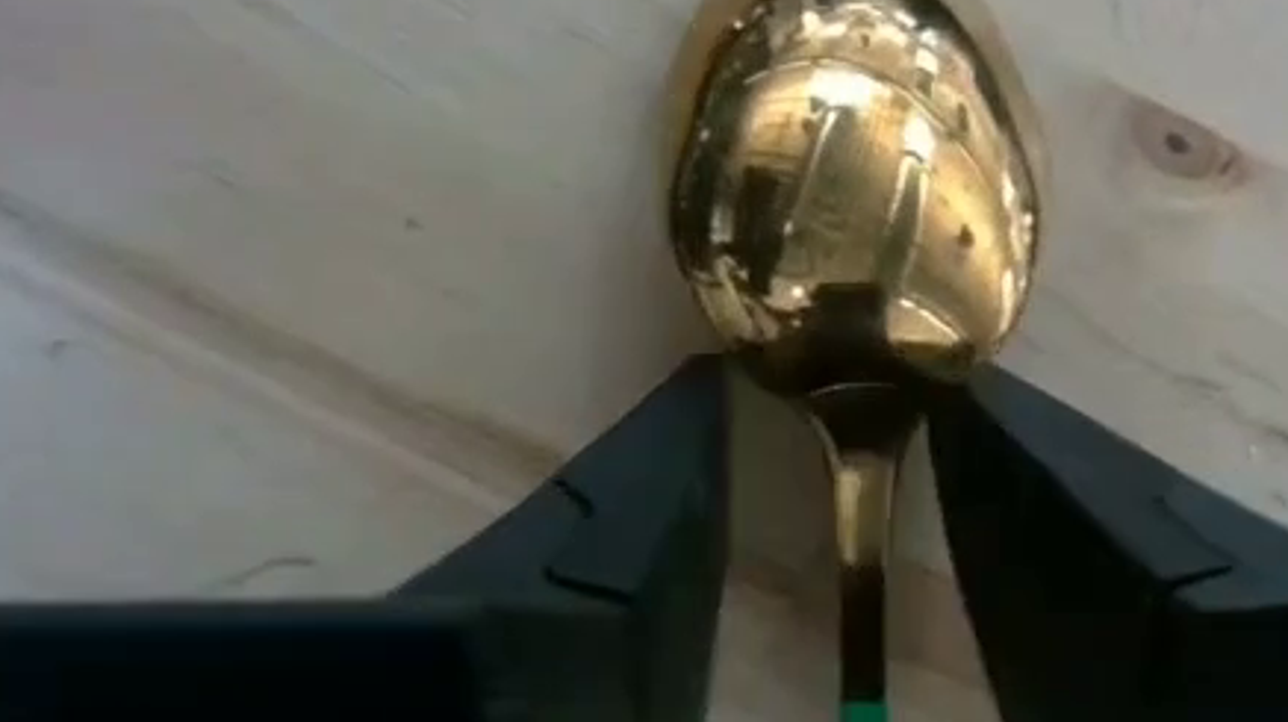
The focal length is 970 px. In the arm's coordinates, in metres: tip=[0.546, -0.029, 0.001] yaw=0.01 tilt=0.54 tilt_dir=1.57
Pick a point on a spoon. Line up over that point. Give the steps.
Spoon: at (859, 157)
Spot straight below the gripper: (853, 407)
Gap right in the image ≈ -0.002 m
Gap up in the image ≈ 0.023 m
Image right, in the arm's axes = (cos(yaw), sin(yaw)) = (cos(0.01), sin(0.01)) = (1.000, 0.010)
Image up, in the arm's axes = (-sin(yaw), cos(yaw)) = (-0.010, 1.000)
Move = gap right · image right + gap up · image up = -0.002 · (1.000, 0.010) + 0.023 · (-0.010, 1.000) = (-0.002, 0.023) m
Goal = tip + move = (0.546, -0.029) + (-0.002, 0.023) = (0.544, -0.006) m
Distance to move = √((-0.002)² + 0.023²) = 0.023 m
Already lined up (within 0.02 m)? 0.023 ≥ 0.02, so no
